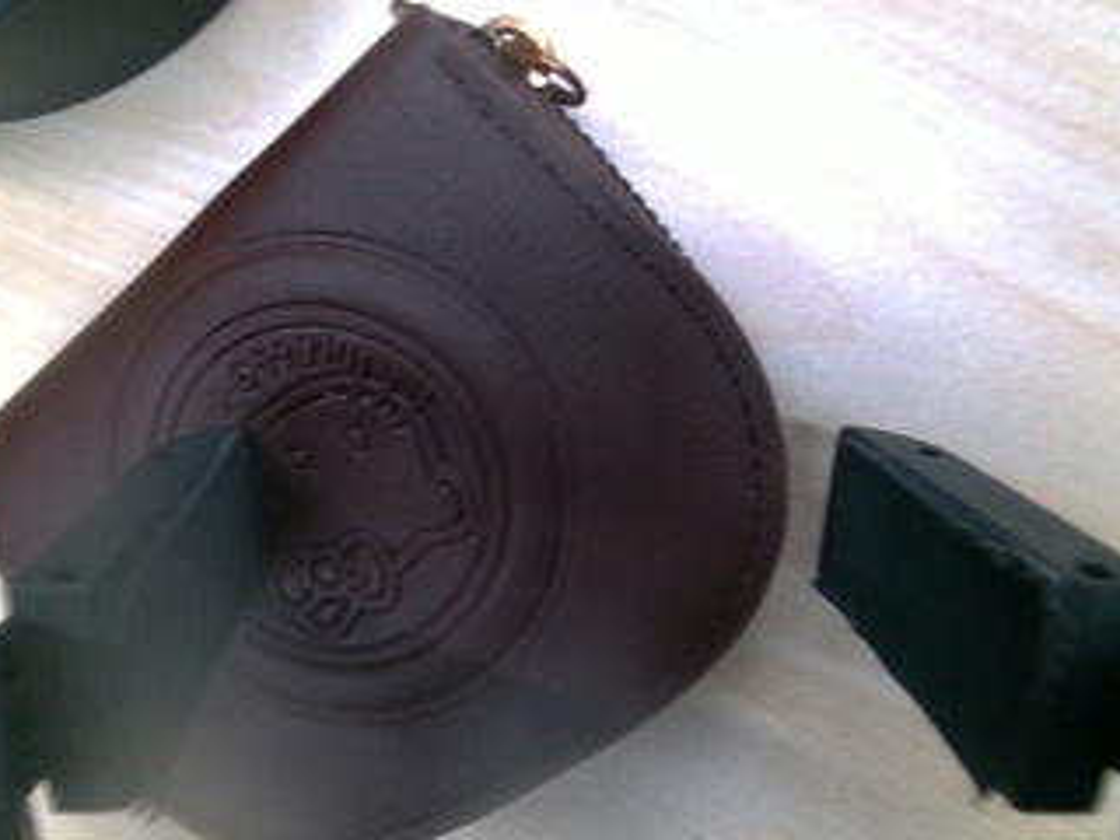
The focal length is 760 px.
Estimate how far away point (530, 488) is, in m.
0.091
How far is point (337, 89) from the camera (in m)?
0.093
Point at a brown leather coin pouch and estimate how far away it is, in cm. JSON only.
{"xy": [428, 306], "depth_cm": 8.7}
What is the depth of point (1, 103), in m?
0.117
